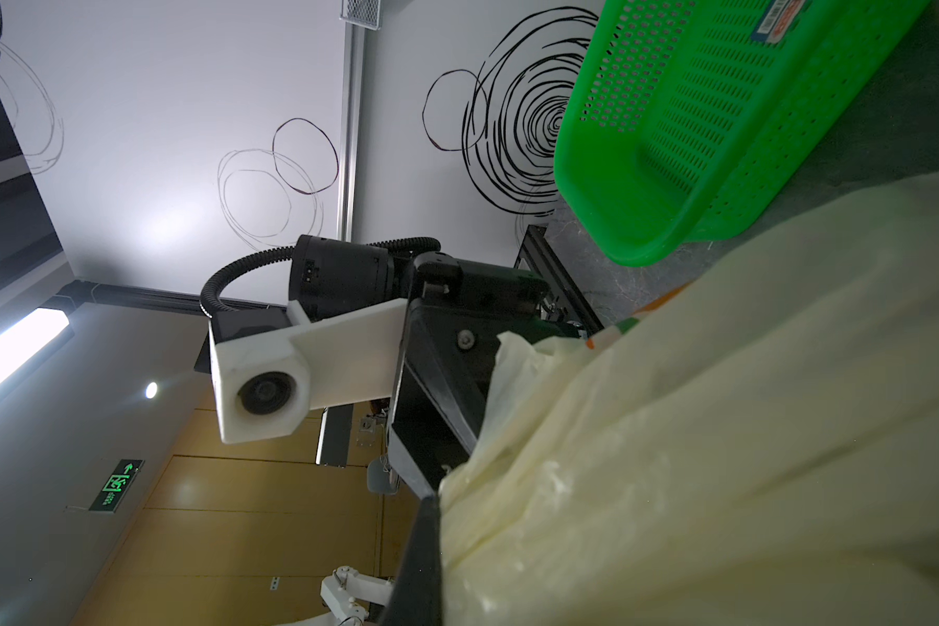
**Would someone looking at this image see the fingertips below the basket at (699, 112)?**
Yes.

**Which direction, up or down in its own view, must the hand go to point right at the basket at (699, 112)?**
Looks like up.

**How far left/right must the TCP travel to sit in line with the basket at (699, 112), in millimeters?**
Just about 261 mm to the right.

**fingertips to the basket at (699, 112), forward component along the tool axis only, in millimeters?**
Something like 342 mm.

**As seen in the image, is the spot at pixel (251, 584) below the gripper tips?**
Yes.

